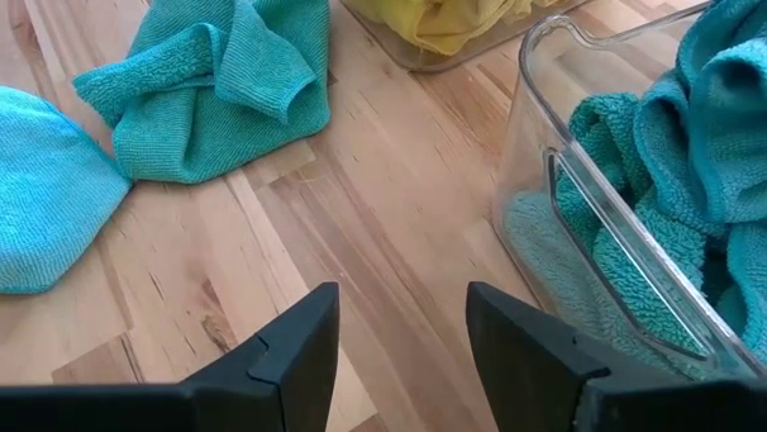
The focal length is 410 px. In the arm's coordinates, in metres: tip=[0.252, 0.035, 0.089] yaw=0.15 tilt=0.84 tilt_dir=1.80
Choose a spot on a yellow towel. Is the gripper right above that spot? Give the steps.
Yellow towel: pixel (436, 24)
Spot straight below the gripper: (407, 365)
Gap right in the image ~ 0.026 m
Gap up in the image ~ 0.204 m
Image right, in the arm's axes = (cos(yaw), sin(yaw)) = (cos(0.15), sin(0.15)) = (0.989, 0.149)
Image up, in the arm's axes = (-sin(yaw), cos(yaw)) = (-0.149, 0.989)
Move = gap right * image right + gap up * image up = 0.026 * (0.989, 0.149) + 0.204 * (-0.149, 0.989) = (-0.005, 0.206) m
Goal = tip + move = (0.252, 0.035) + (-0.005, 0.206) = (0.247, 0.241) m
Length of the move = sqrt((-0.005)**2 + 0.206**2) = 0.206 m
Lined up (within 0.02 m)? 0.206 >= 0.02, so no
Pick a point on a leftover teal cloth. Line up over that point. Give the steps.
Leftover teal cloth: pixel (42, 185)
Spot straight below the gripper: (407, 365)
Gap right in the image ~ -0.211 m
Gap up in the image ~ 0.099 m
Image right, in the arm's axes = (cos(yaw), sin(yaw)) = (cos(0.15), sin(0.15)) = (0.989, 0.149)
Image up, in the arm's axes = (-sin(yaw), cos(yaw)) = (-0.149, 0.989)
Move = gap right * image right + gap up * image up = -0.211 * (0.989, 0.149) + 0.099 * (-0.149, 0.989) = (-0.223, 0.066) m
Goal = tip + move = (0.252, 0.035) + (-0.223, 0.066) = (0.029, 0.101) m
Length of the move = sqrt((-0.223)**2 + 0.066**2) = 0.233 m
Already lined up (within 0.02 m)? 0.233 >= 0.02, so no
